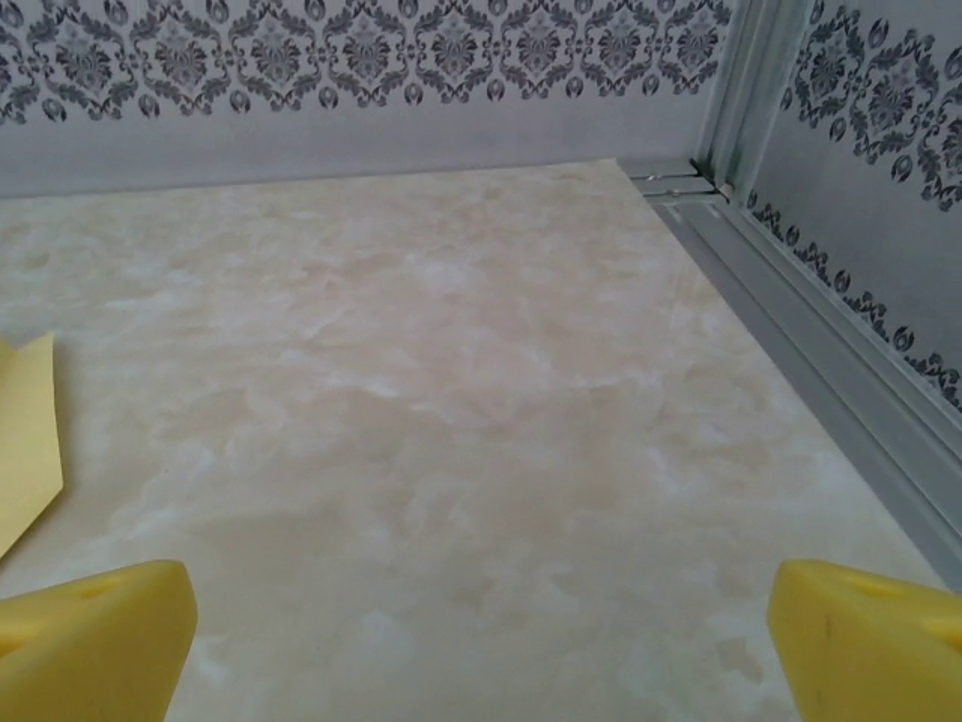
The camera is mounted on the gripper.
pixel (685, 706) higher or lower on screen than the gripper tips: lower
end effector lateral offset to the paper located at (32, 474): 16.7 centimetres to the left
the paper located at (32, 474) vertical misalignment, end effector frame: 5.8 centimetres down
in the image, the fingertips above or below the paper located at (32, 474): below
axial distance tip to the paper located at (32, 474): 11.0 centimetres
